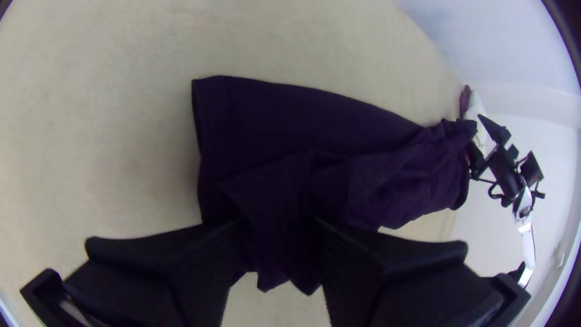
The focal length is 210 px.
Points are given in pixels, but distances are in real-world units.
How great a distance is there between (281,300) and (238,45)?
0.762 feet

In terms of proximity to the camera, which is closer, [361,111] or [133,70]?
[133,70]

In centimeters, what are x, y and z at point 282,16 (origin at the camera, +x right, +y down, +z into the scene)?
(0.5, -12.4, 13.9)

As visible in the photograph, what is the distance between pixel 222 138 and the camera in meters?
0.129

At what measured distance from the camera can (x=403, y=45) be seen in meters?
0.232

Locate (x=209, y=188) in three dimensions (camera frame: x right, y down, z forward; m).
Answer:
(-0.042, 0.013, 0.128)

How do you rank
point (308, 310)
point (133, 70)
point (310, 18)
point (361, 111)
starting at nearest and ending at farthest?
point (133, 70) < point (310, 18) < point (361, 111) < point (308, 310)

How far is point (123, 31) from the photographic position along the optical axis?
87 millimetres

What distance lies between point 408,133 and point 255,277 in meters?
0.245

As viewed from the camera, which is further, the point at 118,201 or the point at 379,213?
the point at 379,213

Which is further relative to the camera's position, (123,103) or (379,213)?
(379,213)

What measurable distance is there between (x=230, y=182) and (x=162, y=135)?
53mm

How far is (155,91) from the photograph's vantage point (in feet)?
0.355

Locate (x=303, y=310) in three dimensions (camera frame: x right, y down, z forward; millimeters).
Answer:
(33, 171, 205)

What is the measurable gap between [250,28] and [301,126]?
0.085 m

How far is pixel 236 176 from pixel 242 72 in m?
0.072

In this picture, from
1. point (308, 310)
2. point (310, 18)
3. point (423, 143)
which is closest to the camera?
point (310, 18)

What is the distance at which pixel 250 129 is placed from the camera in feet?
0.449

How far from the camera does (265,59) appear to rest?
0.139 metres

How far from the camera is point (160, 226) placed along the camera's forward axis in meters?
0.122

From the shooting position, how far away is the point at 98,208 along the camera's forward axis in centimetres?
9.9

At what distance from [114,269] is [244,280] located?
142 mm

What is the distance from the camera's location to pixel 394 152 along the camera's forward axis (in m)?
0.210
